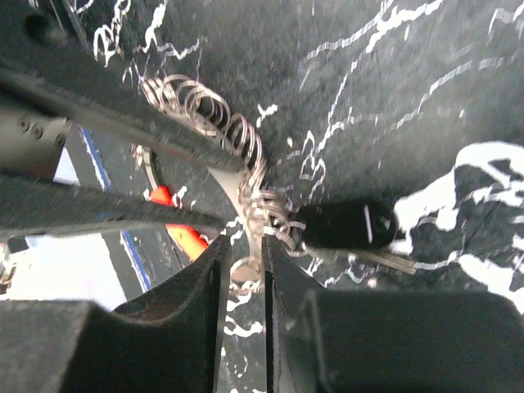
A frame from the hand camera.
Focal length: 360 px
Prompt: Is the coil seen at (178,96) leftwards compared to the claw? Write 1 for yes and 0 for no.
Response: 1

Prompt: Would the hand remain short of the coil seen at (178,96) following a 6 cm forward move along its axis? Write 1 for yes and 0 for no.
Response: 1

